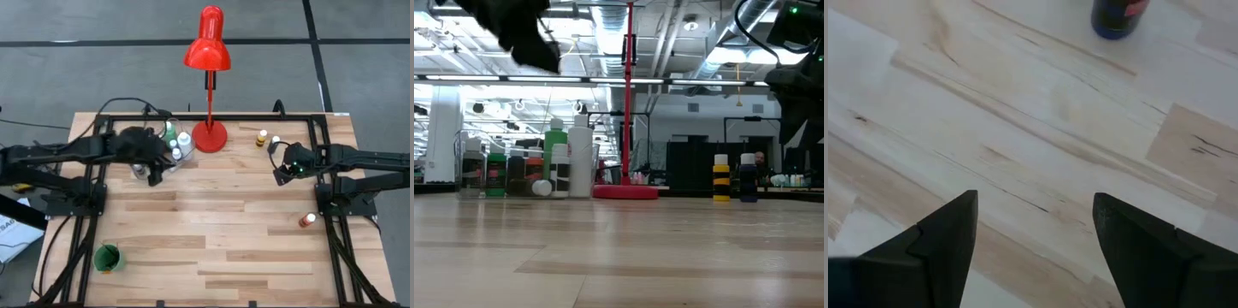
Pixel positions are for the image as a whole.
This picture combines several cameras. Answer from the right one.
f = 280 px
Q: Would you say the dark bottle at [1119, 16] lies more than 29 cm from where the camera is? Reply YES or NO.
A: NO.
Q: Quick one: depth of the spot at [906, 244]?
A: 6.2 cm.
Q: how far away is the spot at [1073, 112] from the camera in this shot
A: 20.7 cm.
